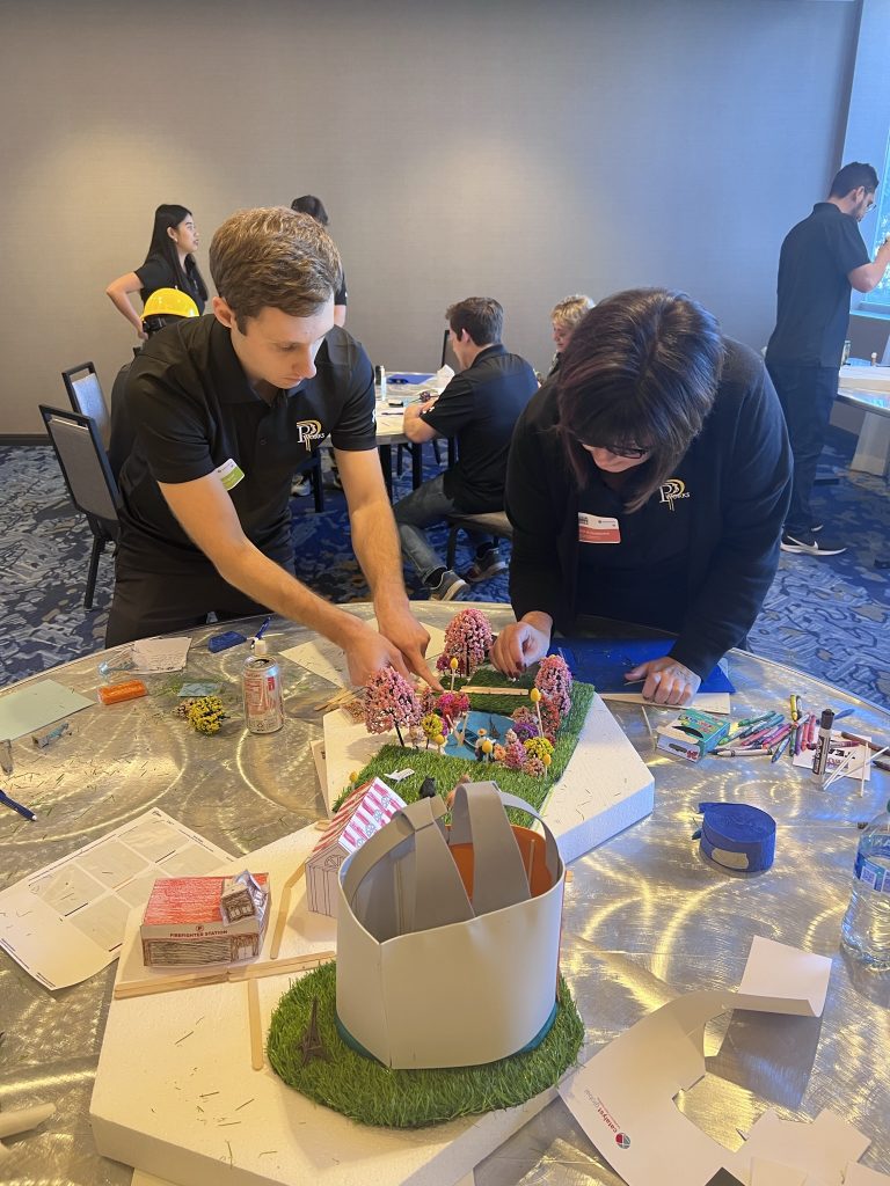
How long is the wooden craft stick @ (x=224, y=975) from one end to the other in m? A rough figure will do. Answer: 0.3 meters
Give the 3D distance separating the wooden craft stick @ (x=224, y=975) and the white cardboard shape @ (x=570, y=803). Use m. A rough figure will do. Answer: 0.5 meters
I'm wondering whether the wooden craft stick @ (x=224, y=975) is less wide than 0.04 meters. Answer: Yep
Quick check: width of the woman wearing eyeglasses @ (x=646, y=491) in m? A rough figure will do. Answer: 0.5 meters
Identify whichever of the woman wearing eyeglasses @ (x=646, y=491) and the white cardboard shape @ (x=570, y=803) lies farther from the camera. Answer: The woman wearing eyeglasses
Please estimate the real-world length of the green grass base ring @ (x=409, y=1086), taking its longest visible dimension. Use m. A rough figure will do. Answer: 0.3 meters
